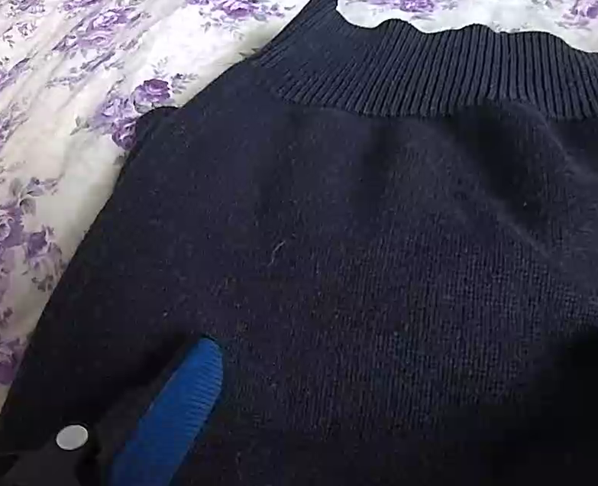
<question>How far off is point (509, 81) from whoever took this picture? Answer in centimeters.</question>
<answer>15.7 centimeters</answer>
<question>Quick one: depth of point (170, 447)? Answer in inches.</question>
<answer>3.6 inches</answer>
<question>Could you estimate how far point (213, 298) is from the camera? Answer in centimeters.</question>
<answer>12.3 centimeters</answer>
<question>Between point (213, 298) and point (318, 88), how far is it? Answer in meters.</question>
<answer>0.092 meters</answer>
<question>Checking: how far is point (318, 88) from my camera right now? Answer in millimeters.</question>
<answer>171 millimeters</answer>
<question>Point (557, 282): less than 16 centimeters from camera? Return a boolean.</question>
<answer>true</answer>
